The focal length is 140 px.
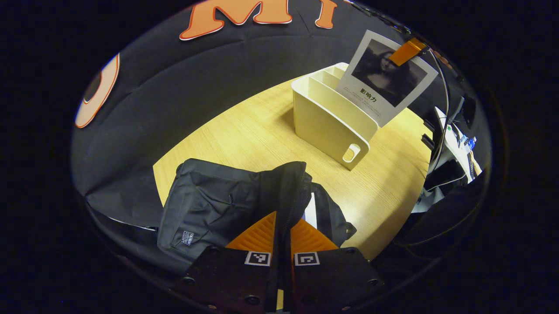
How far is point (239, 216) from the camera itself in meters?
0.263

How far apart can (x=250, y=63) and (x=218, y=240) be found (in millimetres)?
599

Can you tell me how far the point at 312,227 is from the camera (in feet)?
0.351

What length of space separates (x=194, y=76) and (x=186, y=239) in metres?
0.491

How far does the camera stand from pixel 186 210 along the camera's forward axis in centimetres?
24.8

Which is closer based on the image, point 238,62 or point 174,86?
point 174,86

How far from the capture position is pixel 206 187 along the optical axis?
0.289 m

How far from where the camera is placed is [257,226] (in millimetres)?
107

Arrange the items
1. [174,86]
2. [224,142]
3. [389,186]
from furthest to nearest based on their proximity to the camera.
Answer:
1. [224,142]
2. [389,186]
3. [174,86]

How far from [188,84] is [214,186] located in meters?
0.356

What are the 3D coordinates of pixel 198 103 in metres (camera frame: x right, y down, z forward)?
(-0.282, -0.226, 0.396)

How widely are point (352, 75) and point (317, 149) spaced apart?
0.264 meters

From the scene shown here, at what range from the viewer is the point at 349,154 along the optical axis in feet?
1.275

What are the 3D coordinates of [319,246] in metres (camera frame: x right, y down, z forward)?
(0.029, 0.071, 0.079)

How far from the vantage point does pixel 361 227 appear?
0.287 meters

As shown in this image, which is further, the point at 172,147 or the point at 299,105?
the point at 172,147

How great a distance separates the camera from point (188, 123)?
434mm

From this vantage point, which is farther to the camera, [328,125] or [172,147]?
[172,147]

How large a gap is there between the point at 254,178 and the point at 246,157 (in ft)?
0.385

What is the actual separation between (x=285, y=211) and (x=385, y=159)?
43.6 centimetres

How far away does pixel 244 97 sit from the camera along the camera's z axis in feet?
1.743

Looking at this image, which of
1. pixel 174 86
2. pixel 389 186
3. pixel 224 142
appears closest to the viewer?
pixel 174 86

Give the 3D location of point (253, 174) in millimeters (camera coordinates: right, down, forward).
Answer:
(-64, 39, 337)
